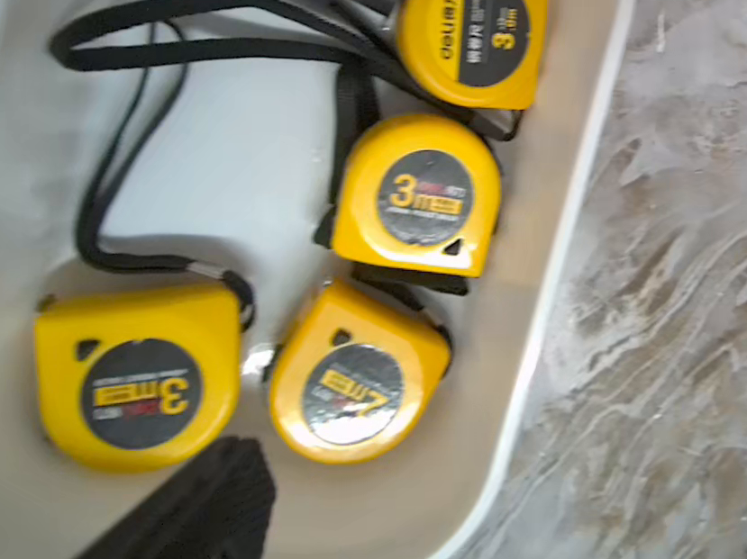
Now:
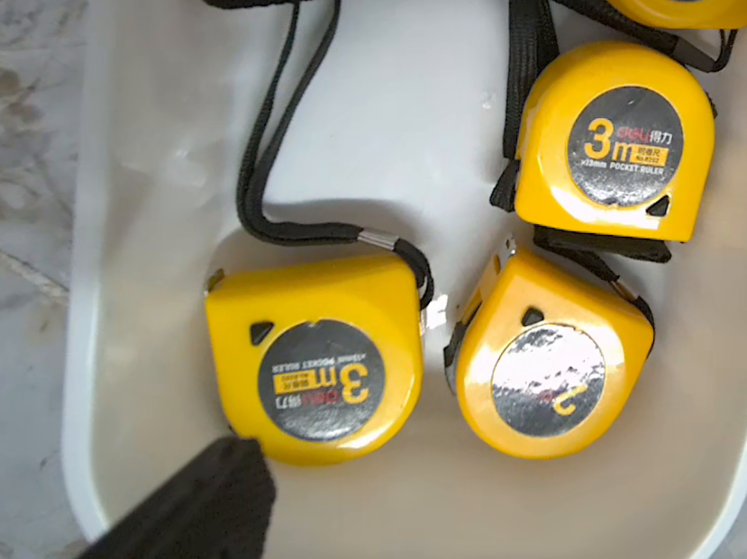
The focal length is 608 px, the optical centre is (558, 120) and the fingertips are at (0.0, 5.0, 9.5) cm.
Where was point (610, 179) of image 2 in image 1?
[412, 224]
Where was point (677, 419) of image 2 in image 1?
[459, 426]
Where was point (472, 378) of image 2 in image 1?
[284, 392]
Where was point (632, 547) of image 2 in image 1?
[414, 536]
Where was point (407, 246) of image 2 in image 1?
[235, 276]
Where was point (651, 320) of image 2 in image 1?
[449, 343]
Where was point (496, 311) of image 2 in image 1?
[308, 332]
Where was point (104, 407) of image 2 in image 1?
out of view
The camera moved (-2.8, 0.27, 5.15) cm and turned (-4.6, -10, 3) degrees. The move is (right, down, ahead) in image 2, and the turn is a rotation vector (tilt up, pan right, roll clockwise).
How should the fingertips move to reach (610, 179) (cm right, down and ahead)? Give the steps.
Match in image 1: (412, 224)
Lens distortion: small
With the camera's turn undone = (412, 224) rotated by (4.6, 10, -3) degrees = (526, 177)
Parallax in x = 526 - 610 = -84 px
Pixels from centre = 526 - 558 = -32 px
Depth = (focal length * move right - pixels from centre * move ahead) / parallax = (608 * (-2.8) - (-32) * 5.15) / (-84) = (-1702.4 - (-164.8)) / (-84) = -1537.6 / (-84) = 18.3 cm
Right of the camera = (x - centre x) * depth / focal length = (610 - 558) * 18.3 / 608 = 1.6 cm
Down from the camera = (y - centre y) * depth / focal length = (179 - 120) * 18.3 / 608 = 1.8 cm
From the fingertips = (right, down, depth) - fingertips = (1.6, 1.8, 18.3) - (0.0, 5.0, 9.5) = (1.6, -3.2, 8.8) cm
Between the fingers? no
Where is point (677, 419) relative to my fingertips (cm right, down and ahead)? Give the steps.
Match in image 1: (459, 426)
Lens distortion: small
With the camera's turn undone = (459, 426) rotated by (4.6, 10, -3) degrees = (582, 366)
Parallax in x = 582 - 677 = -95 px
Pixels from centre = 582 - 558 = 24 px
Depth = (focal length * move right - pixels from centre * move ahead) / parallax = (608 * (-2.8) - 24 * 5.15) / (-95) = (-1702.4 - 123.6) / (-95) = -1826 / (-95) = 19.2 cm
Right of the camera: about 3.7 cm
Down from the camera: about 8.8 cm
From the fingertips = (right, down, depth) - fingertips = (3.7, 8.8, 19.2) - (0.0, 5.0, 9.5) = (3.7, 3.8, 9.7) cm
Between the fingers? no
